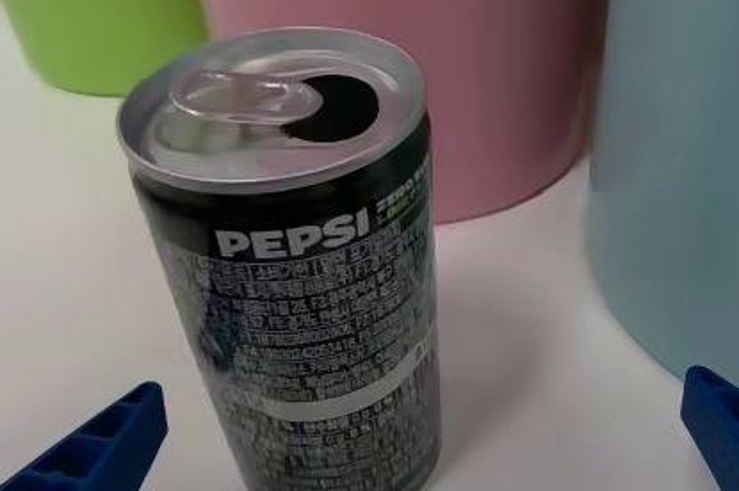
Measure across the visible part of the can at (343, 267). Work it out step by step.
Actual size ~ 4.7 cm
Edges: (181, 315), (432, 242)
Size in the image = sqrt((432 - 181)**2 + (315 - 242)**2) = 261 px
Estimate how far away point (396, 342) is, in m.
0.13
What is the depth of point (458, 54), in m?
0.21
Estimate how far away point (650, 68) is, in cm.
16.4
